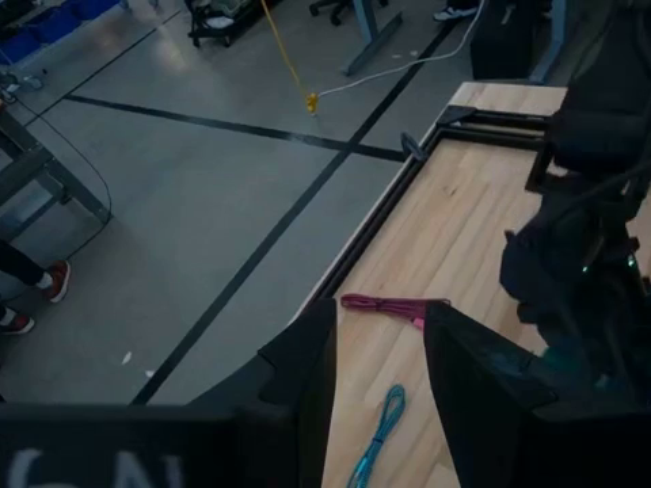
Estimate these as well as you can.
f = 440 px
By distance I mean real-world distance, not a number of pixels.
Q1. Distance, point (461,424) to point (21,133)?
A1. They're about 281.8 cm apart.

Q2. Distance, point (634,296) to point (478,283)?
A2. They're about 26.5 cm apart.

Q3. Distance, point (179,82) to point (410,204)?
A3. They're about 357.9 cm apart.

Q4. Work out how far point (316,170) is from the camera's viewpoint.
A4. Close to 235.4 cm.

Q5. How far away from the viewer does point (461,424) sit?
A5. It's 8.1 cm away.

